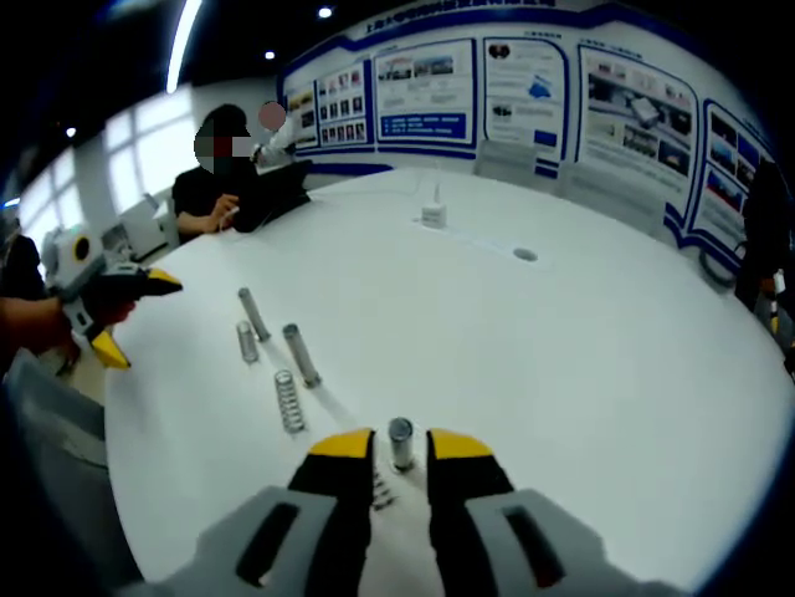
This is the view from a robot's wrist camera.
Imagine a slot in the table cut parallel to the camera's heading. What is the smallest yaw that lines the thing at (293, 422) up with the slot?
24 degrees.
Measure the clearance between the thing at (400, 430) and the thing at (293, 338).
3.4 inches.
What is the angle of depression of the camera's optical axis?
36 degrees.
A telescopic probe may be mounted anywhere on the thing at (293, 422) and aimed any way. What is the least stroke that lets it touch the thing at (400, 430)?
2.8 inches.
